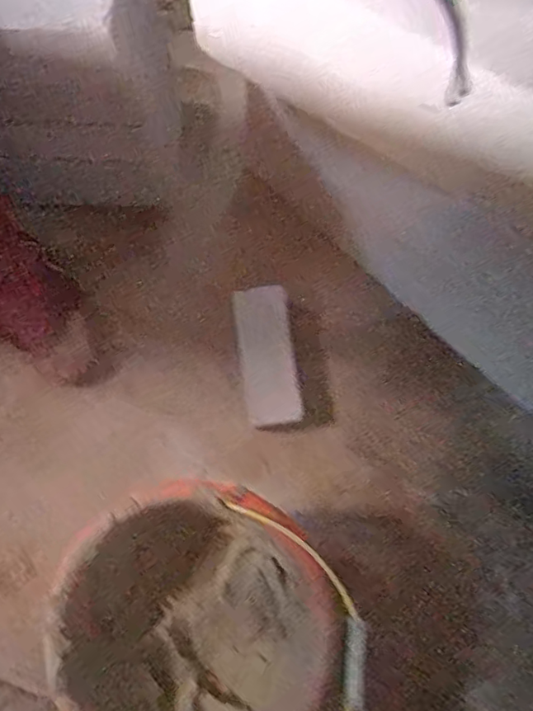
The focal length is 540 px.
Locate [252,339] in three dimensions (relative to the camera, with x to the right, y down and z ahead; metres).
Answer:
(-0.020, -0.024, 0.817)

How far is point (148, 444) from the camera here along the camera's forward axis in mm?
811

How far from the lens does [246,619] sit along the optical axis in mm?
658

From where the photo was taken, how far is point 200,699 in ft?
2.00

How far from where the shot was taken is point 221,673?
2.094 feet

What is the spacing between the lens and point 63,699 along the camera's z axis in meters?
0.54

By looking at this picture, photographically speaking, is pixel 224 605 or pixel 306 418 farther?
pixel 306 418

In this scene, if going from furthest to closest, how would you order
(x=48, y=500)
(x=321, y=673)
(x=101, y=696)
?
(x=48, y=500)
(x=321, y=673)
(x=101, y=696)

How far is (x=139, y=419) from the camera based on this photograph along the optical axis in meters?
0.82

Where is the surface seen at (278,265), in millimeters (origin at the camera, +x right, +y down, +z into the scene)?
(19, -142, 853)

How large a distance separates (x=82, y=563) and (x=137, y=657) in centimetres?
13.3

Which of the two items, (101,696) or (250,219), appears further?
(250,219)

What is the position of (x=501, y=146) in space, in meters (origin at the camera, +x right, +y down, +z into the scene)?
(0.206, -0.184, 0.477)

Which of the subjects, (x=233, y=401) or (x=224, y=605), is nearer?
(x=224, y=605)

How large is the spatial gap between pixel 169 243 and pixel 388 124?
1.487 feet

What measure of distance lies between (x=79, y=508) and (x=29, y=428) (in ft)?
0.47

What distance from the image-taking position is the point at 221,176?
2.768 ft

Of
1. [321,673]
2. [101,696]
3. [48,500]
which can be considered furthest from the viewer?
[48,500]

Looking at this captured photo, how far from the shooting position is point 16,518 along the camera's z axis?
0.78 meters

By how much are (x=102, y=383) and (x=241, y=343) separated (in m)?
0.22

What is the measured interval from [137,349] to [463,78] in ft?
1.93

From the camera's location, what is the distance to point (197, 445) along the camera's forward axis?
812mm

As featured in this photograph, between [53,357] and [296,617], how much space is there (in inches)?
19.94
